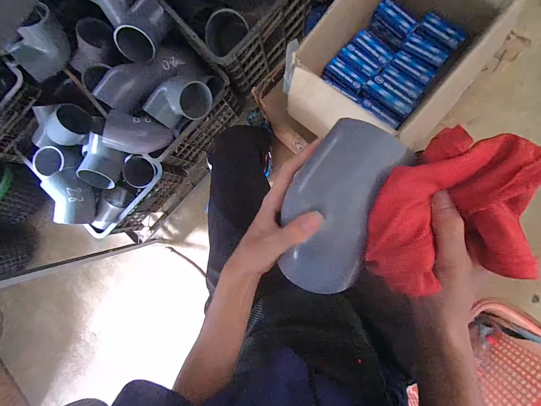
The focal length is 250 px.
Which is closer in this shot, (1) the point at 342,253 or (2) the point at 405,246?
(2) the point at 405,246

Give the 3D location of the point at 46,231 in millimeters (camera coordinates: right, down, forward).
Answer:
(-1031, 129, 1159)

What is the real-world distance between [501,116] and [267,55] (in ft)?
2.785

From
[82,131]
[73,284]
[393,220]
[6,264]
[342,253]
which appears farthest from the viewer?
[73,284]

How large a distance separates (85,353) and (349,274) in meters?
1.411

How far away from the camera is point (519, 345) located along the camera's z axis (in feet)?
2.687

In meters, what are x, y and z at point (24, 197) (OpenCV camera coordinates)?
(-1.038, -0.024, 1.061)

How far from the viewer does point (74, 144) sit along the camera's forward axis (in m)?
0.780

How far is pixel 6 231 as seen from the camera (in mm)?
1005

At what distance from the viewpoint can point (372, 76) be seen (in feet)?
1.913

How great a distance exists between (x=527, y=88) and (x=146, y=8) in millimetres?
1237

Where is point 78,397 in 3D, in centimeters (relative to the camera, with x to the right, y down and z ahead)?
(-85.7, 86.7, 112.4)

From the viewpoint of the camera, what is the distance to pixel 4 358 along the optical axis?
3.892 ft

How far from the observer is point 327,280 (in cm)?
26.6

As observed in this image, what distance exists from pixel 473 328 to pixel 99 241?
1525 mm

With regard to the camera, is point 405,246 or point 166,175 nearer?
point 405,246

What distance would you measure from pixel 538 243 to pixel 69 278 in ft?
6.167

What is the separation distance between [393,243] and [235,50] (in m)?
0.658

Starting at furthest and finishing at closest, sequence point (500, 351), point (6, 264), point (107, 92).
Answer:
1. point (6, 264)
2. point (500, 351)
3. point (107, 92)

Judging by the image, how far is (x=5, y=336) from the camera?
1.202 metres

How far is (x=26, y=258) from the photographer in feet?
3.499

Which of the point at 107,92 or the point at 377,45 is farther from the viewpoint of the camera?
the point at 107,92

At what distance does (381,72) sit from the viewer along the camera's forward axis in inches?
22.94
